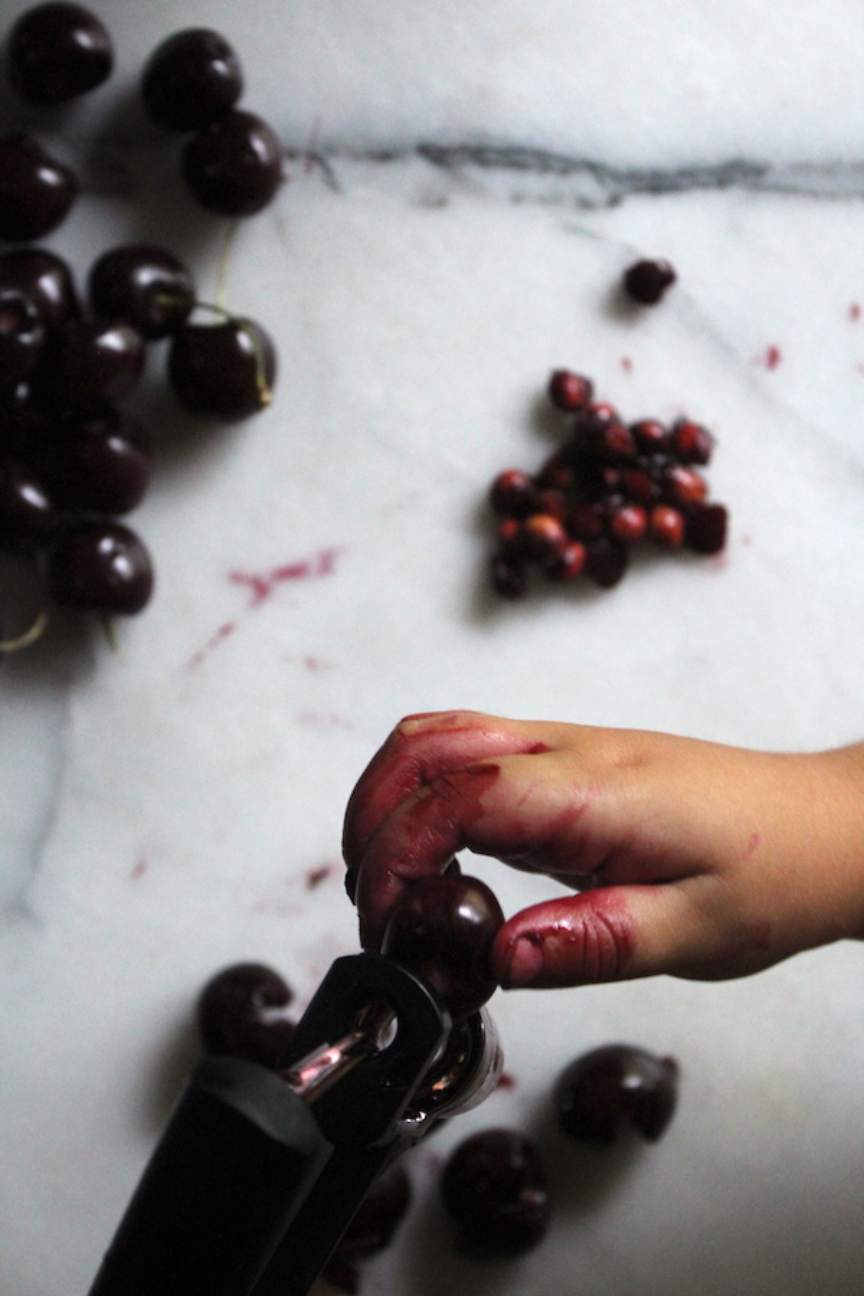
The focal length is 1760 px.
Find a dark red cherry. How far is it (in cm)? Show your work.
Position in the image: (447, 938)
Edges: (431, 876), (468, 1013)
Size in the image = √((468 - 431)² + (1013 - 876)²) = 142 px
True size ≈ 2.5 cm
Depth = focal length × true size / size in the image = 1760 × 2.5 / 142 = 31.0 cm
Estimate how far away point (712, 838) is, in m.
0.347
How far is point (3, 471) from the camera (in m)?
0.460
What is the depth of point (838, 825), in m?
0.370
